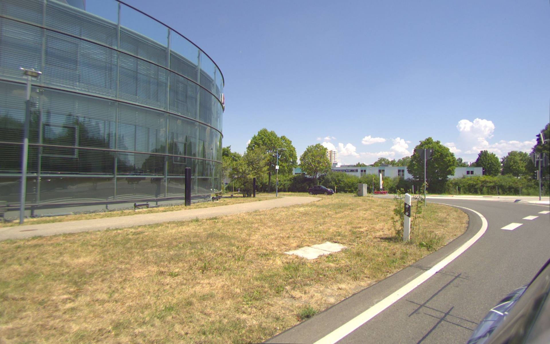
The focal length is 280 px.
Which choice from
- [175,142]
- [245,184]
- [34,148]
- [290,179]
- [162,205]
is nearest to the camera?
[34,148]

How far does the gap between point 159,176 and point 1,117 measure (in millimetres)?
6347

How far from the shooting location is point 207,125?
19.2 m

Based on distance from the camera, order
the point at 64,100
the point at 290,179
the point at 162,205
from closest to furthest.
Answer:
the point at 64,100
the point at 162,205
the point at 290,179

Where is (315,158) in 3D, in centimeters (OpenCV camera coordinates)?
(1158, -249, 7475)

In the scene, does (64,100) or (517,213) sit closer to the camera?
(517,213)

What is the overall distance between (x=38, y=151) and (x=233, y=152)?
198 feet

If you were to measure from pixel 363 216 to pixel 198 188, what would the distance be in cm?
1245

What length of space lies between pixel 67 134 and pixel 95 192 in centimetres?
265

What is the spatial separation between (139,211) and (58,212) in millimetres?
3376

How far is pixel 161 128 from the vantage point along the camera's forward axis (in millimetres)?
14945

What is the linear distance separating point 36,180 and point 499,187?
5530cm

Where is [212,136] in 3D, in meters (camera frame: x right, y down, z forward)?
(-4.13, -2.20, 19.97)

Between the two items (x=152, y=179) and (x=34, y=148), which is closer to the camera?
(x=34, y=148)

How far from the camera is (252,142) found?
6266cm

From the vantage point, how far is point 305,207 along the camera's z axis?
12226 mm

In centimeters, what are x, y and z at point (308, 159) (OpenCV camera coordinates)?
(932, -219, 7115)

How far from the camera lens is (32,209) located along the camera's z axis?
36.8 ft

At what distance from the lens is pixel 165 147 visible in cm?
1489

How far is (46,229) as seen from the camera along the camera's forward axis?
7470 millimetres

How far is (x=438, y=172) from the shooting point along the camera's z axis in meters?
57.1

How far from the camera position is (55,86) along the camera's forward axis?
11.1 metres

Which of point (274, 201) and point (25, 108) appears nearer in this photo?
point (25, 108)
